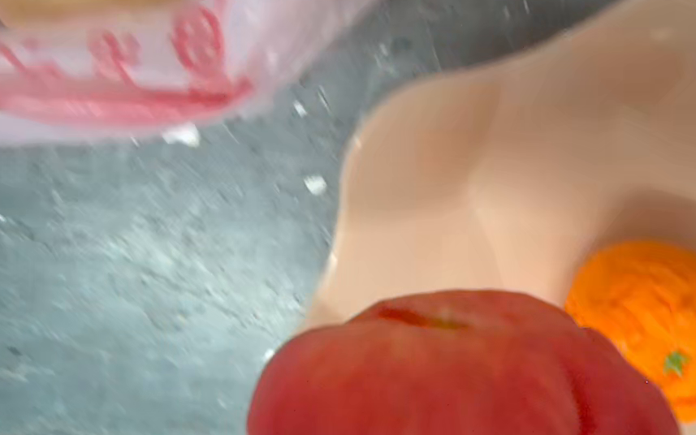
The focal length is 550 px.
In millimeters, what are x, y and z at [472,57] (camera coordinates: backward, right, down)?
(-203, 48, -57)

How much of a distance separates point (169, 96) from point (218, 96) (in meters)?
0.011

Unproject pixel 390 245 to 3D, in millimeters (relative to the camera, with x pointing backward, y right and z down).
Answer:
(-179, 15, 9)

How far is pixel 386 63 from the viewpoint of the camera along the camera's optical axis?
8.23 inches

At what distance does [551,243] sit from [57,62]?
16.3 centimetres

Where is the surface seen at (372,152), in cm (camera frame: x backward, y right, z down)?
(-15.0, 0.8, -1.6)

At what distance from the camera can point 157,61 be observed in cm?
13.6

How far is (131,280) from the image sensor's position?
0.242 metres

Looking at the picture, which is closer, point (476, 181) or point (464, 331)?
point (464, 331)

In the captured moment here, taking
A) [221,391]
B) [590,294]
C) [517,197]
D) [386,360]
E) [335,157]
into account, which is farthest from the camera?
[221,391]

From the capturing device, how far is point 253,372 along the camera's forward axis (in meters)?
0.244

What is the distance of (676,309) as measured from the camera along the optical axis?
0.152 metres

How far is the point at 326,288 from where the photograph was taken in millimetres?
172

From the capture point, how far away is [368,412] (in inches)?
2.59

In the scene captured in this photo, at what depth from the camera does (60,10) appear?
0.168 m

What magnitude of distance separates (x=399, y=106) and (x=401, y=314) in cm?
7.8

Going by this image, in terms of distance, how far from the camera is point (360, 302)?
0.597 ft

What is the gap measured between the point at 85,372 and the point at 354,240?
0.149m

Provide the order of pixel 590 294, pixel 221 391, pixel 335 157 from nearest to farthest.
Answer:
pixel 590 294 < pixel 335 157 < pixel 221 391

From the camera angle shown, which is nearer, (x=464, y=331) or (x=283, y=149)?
(x=464, y=331)

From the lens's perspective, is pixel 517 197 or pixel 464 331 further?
pixel 517 197

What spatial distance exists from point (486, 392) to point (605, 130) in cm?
14.4

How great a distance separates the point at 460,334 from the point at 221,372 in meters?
0.192
